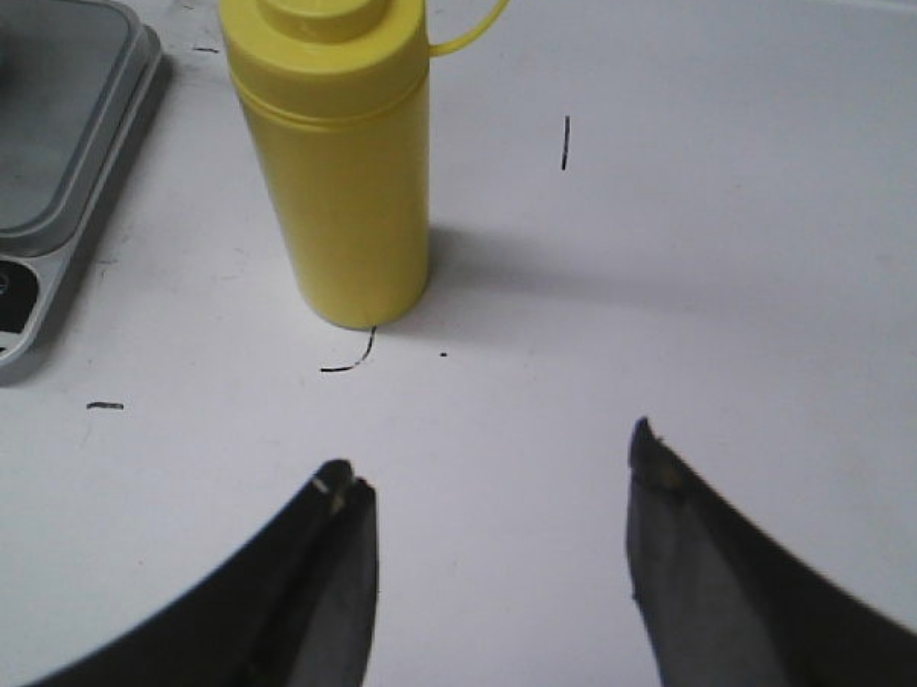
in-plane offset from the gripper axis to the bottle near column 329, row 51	0.047 m left / 0.063 m up.
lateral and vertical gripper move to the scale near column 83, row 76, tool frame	0.197 m left / 0.045 m up.
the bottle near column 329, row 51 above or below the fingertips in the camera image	Above.
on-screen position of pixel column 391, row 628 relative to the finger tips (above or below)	Below.
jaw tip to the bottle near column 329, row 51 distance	0.149 m.
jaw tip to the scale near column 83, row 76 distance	0.345 m.
